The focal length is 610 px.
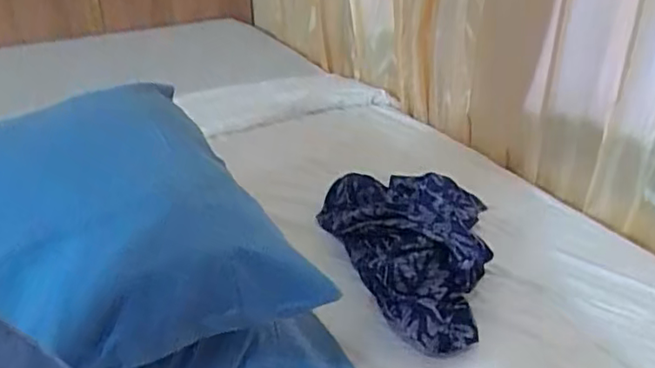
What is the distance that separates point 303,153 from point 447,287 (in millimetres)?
582

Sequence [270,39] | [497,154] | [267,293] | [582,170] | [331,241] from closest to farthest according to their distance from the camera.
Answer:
[267,293] < [331,241] < [582,170] < [497,154] < [270,39]

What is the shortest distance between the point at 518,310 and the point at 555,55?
1.436 ft

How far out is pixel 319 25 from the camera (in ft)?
5.309

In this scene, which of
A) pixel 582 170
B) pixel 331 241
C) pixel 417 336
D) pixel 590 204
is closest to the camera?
pixel 417 336

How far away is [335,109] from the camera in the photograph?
57.86 inches

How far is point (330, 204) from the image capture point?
1.014 m

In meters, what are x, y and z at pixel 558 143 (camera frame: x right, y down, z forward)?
(0.467, -0.083, 1.217)

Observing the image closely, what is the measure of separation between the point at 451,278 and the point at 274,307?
29.0cm

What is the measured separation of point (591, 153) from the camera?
3.917 ft

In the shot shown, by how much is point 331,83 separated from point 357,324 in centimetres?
80.8

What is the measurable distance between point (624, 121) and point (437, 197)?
14.23 inches

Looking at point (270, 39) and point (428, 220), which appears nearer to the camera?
point (428, 220)

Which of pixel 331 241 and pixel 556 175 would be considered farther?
pixel 556 175

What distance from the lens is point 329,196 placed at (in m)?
1.023

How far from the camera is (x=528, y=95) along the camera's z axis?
113.0 cm

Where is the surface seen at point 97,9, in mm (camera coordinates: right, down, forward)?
(-703, -536, 1927)

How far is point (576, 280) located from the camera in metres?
0.871

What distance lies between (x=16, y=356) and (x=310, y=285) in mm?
381

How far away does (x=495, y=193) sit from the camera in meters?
1.084

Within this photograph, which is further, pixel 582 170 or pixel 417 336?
pixel 582 170

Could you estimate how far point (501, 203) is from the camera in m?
1.055

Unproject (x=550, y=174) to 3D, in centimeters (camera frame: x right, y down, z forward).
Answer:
(46.7, -2.0, 126.3)
